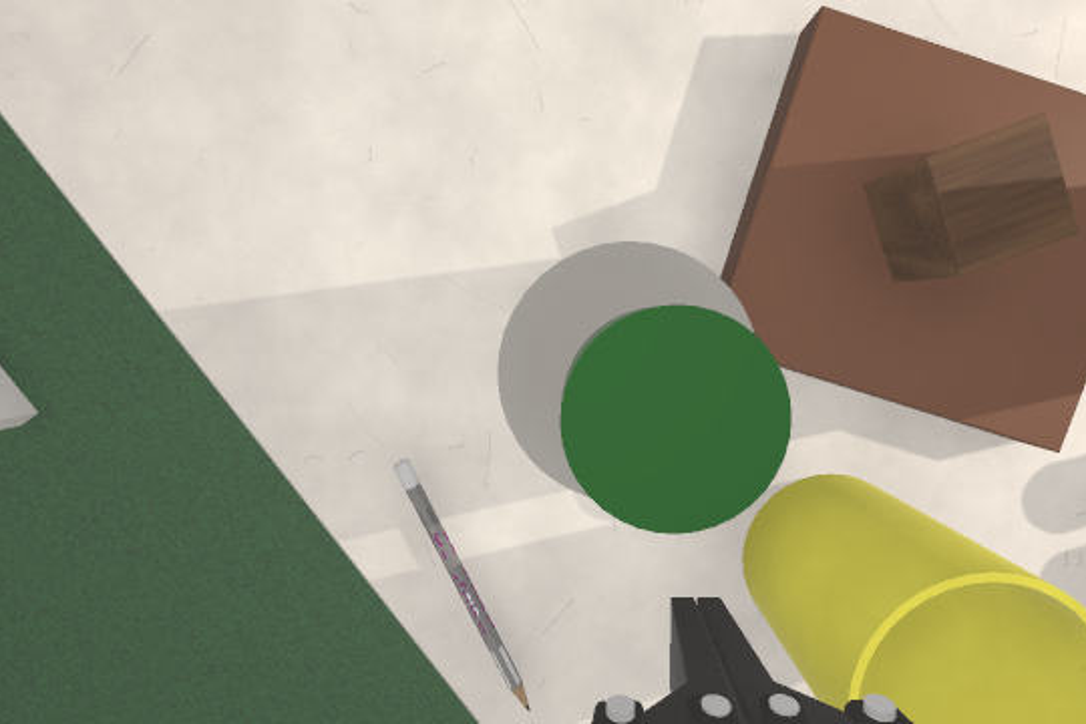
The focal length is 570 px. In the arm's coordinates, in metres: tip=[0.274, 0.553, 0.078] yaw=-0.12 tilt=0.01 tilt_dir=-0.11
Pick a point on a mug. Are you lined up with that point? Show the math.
Mug: at (946, 650)
Where the gripper would land: (630, 473)
Offset right in the picture ≈ 0.129 m
Offset up in the picture ≈ -0.065 m
Picture right, in the arm's axes = (cos(yaw), sin(yaw)) = (cos(-0.12), sin(-0.12)) = (0.993, -0.120)
Picture up, in the arm's axes = (-sin(yaw), cos(yaw)) = (0.120, 0.993)
Move = offset right × picture right + offset up × picture up = 0.129 × (0.993, -0.120) + (-0.065) × (0.120, 0.993) = (0.120, -0.080) m
Target = tip + move = (0.274, 0.553) + (0.120, -0.080) = (0.394, 0.473) m
Length of the move = √(0.120² + (-0.080)²) = 0.144 m
Lined up (within 0.02 m)? 0.144 ≥ 0.02, so no
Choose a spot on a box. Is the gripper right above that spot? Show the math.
Box: at (940, 330)
Where the gripper would land: (630, 473)
Offset right in the picture ≈ 0.132 m
Offset up in the picture ≈ 0.068 m
Picture right, in the arm's axes = (cos(yaw), sin(yaw)) = (cos(-0.12), sin(-0.12)) = (0.993, -0.120)
Picture up, in the arm's axes = (-sin(yaw), cos(yaw)) = (0.120, 0.993)
Move = offset right × picture right + offset up × picture up = 0.132 × (0.993, -0.120) + 0.068 × (0.120, 0.993) = (0.139, 0.052) m
Target = tip + move = (0.274, 0.553) + (0.139, 0.052) = (0.413, 0.605) m
Length of the move = √(0.139² + 0.052²) = 0.148 m
Lined up (within 0.02 m)? 0.148 ≥ 0.02, so no
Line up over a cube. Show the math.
Cube: at (972, 204)
Where the gripper would land: (630, 473)
Offset right in the picture ≈ 0.112 m
Offset up in the picture ≈ 0.114 m
Picture right, in the arm's axes = (cos(yaw), sin(yaw)) = (cos(-0.12), sin(-0.12)) = (0.993, -0.120)
Picture up, in the arm's axes = (-sin(yaw), cos(yaw)) = (0.120, 0.993)
Move = offset right × picture right + offset up × picture up = 0.112 × (0.993, -0.120) + 0.114 × (0.120, 0.993) = (0.125, 0.100) m
Target = tip + move = (0.274, 0.553) + (0.125, 0.100) = (0.399, 0.653) m
Length of the move = √(0.125² + 0.100²) = 0.160 m
Lined up to begin with (within 0.02 m)? 0.160 ≥ 0.02, so no
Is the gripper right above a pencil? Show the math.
Pencil: at (461, 580)
Where the gripper would land: (630, 473)
Offset right in the picture ≈ -0.081 m
Offset up in the picture ≈ -0.048 m
Picture right, in the arm's axes = (cos(yaw), sin(yaw)) = (cos(-0.12), sin(-0.12)) = (0.993, -0.120)
Picture up, in the arm's axes = (-sin(yaw), cos(yaw)) = (0.120, 0.993)
Move = offset right × picture right + offset up × picture up = -0.081 × (0.993, -0.120) + (-0.048) × (0.120, 0.993) = (-0.086, -0.038) m
Target = tip + move = (0.274, 0.553) + (-0.086, -0.038) = (0.188, 0.515) m
Length of the move = √((-0.086)² + (-0.038)²) = 0.094 m
Lined up (within 0.02 m)? 0.094 ≥ 0.02, so no
